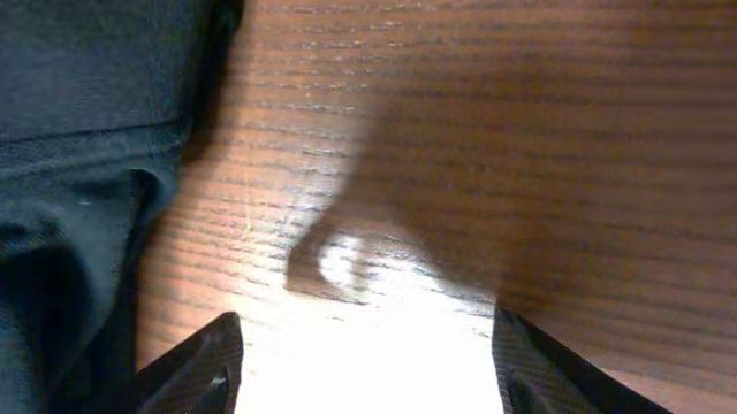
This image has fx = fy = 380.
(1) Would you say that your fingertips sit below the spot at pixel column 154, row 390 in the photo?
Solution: No
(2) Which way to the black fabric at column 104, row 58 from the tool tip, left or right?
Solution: Left
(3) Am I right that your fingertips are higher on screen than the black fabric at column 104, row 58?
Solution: No
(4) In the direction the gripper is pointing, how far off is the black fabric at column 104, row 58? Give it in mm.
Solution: 12 mm
